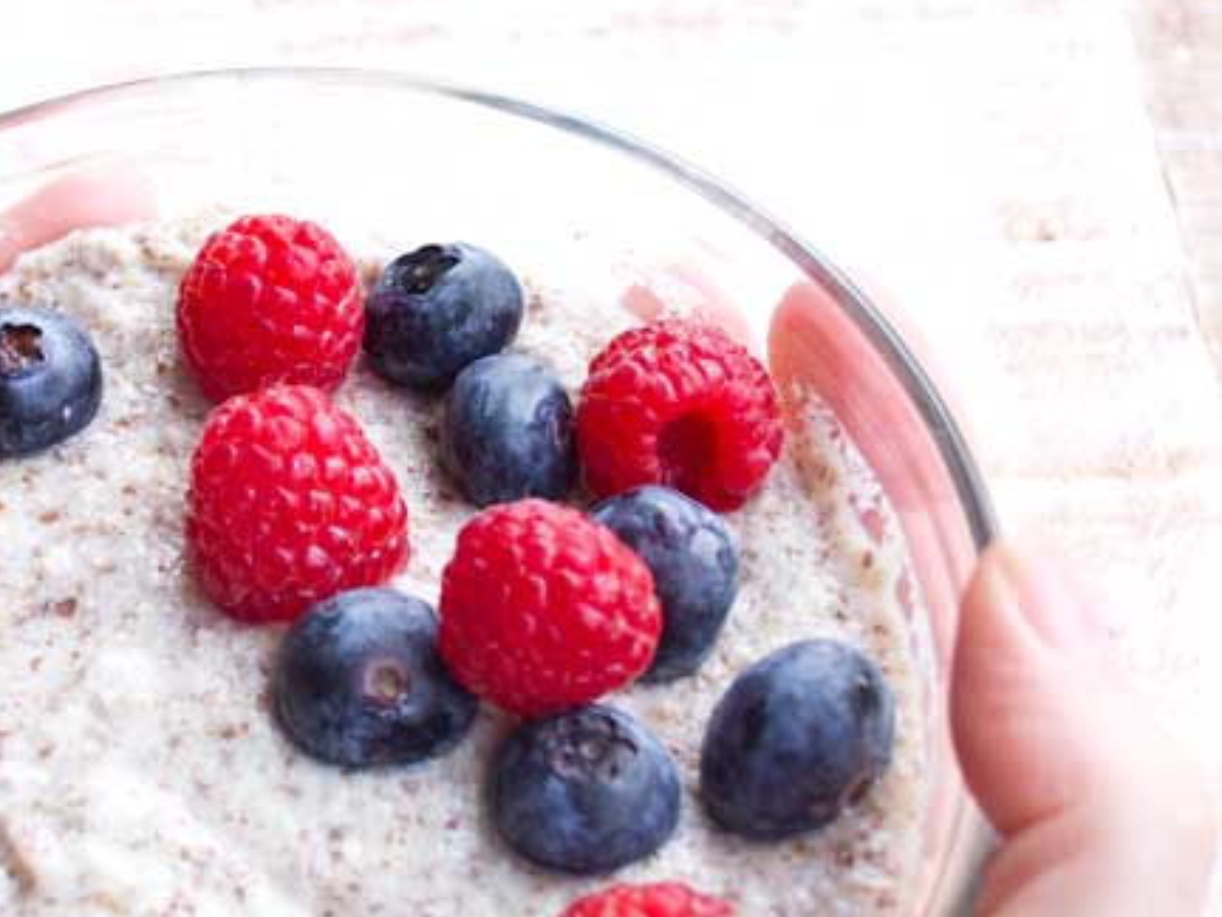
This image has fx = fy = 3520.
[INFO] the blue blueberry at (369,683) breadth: 1.6 cm
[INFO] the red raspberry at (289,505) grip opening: 1.9 cm
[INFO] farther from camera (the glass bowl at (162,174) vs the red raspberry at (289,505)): The glass bowl
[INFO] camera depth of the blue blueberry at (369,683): 30.5 cm
